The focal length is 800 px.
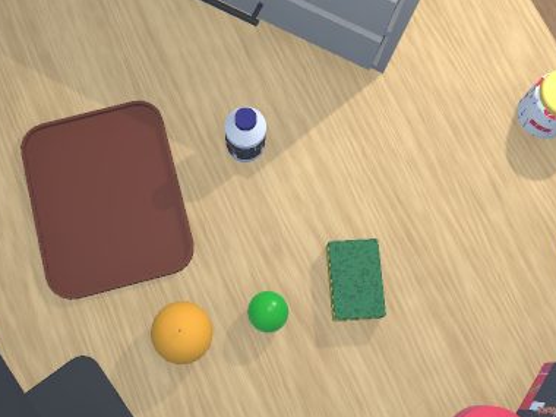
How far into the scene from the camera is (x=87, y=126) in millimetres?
1173

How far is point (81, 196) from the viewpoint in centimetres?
115.0

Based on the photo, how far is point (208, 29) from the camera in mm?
1217

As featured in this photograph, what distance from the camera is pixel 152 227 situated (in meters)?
1.145

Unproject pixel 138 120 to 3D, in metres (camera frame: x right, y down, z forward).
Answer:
(-0.210, -0.132, 1.178)

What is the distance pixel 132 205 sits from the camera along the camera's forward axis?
1151 mm

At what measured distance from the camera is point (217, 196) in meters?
1.162

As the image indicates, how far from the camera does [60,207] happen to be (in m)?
1.145

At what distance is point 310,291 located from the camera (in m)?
1.139

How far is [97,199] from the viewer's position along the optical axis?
115.0cm
